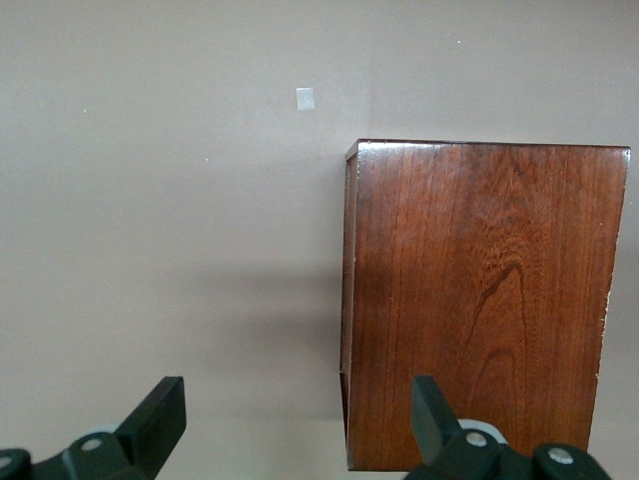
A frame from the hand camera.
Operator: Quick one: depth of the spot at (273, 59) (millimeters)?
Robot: ~539 mm.
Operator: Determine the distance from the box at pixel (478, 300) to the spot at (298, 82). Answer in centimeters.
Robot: ~37.7 cm.
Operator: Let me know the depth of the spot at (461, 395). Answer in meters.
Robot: ~0.398 m.
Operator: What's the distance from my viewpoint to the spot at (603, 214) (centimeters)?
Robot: ~36.8 cm.
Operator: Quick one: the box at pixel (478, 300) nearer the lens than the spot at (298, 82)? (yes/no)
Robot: Yes.
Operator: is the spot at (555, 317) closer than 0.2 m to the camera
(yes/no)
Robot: No.
